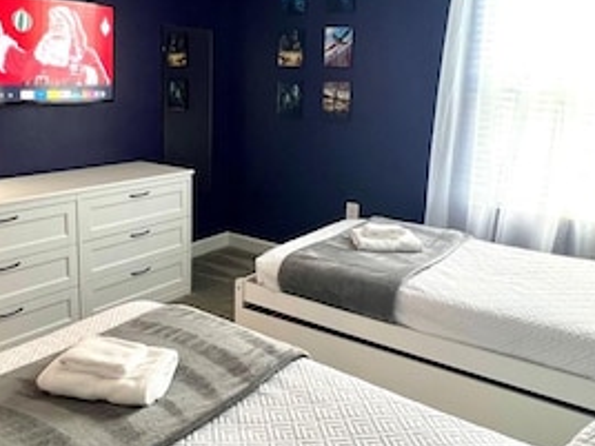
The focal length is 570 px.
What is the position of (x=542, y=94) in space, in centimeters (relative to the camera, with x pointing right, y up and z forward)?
(132, 71, 312)

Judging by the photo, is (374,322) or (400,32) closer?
(374,322)

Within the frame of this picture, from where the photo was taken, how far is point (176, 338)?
5.69ft

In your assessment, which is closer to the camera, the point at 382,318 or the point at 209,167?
the point at 382,318

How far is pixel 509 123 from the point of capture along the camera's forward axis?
10.6ft

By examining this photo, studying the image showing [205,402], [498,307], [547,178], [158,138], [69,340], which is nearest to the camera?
[205,402]

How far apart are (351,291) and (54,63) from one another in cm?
212

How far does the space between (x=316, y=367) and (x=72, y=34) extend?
250 cm

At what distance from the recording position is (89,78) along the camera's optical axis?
330 centimetres

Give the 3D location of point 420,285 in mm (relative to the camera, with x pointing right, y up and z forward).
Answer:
(495, -244, 2380)

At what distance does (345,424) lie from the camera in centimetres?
144

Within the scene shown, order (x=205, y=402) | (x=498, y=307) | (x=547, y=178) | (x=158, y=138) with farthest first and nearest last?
(x=158, y=138) > (x=547, y=178) > (x=498, y=307) > (x=205, y=402)

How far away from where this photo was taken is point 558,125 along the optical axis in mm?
3095

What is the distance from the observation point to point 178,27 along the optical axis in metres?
3.93

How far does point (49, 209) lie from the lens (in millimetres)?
2720

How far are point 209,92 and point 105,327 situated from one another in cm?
282

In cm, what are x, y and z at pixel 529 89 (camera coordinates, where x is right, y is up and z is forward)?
(126, 74, 315)

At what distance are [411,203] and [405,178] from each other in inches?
6.6

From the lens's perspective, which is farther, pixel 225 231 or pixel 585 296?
pixel 225 231

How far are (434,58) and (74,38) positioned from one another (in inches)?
85.7

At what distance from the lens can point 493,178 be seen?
336cm

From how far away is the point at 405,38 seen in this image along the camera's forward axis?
11.8ft

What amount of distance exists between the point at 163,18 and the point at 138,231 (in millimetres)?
1575
